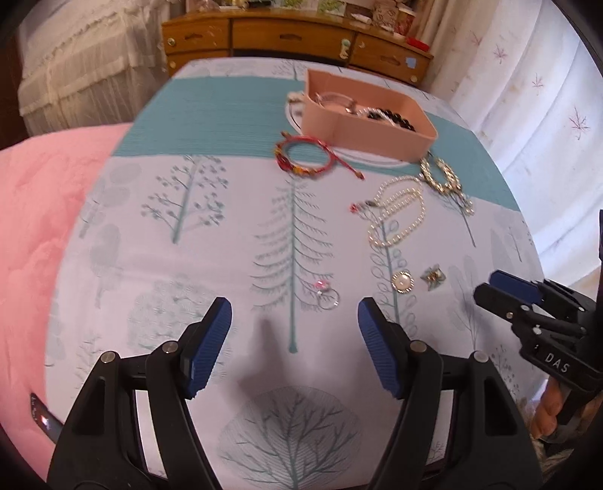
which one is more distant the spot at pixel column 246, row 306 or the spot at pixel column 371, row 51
the spot at pixel column 371, row 51
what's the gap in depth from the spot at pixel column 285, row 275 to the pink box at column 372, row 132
57 millimetres
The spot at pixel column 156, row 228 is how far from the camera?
179 millimetres
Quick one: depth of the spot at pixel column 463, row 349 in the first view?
156 millimetres
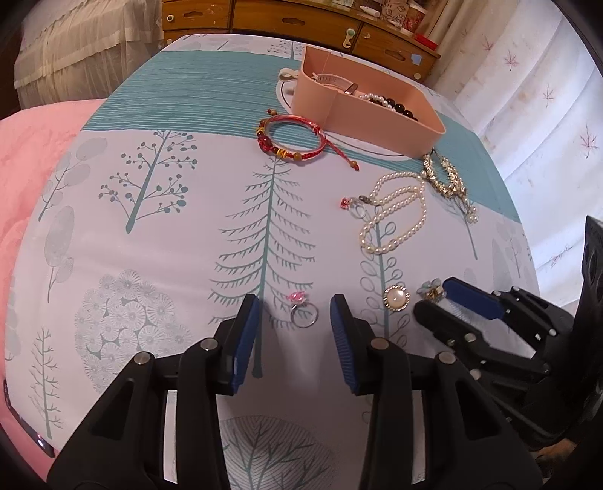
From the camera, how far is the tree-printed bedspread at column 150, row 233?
135 millimetres
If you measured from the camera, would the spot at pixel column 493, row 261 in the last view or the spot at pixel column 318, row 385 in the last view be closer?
the spot at pixel column 318, row 385 in the last view
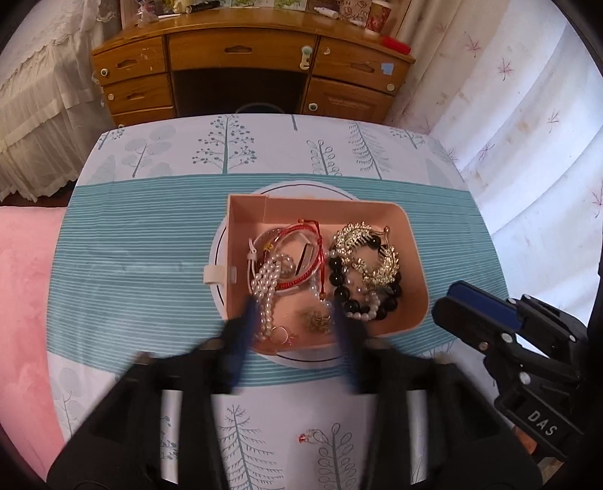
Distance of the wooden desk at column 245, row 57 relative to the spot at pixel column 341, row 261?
737 millimetres
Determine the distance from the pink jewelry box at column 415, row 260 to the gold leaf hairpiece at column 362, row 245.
62 millimetres
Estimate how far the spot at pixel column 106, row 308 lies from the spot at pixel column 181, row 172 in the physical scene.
185 millimetres
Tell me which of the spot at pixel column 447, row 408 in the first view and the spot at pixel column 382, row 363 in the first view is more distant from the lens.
the spot at pixel column 447, row 408 in the first view
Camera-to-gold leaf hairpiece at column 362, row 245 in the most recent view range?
245 millimetres
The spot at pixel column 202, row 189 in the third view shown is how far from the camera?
249 millimetres
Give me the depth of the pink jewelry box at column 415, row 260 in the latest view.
204 millimetres
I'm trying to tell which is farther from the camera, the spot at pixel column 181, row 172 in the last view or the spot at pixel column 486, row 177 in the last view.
the spot at pixel column 486, row 177 in the last view
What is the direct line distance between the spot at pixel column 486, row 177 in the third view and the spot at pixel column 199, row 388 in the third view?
618 millimetres
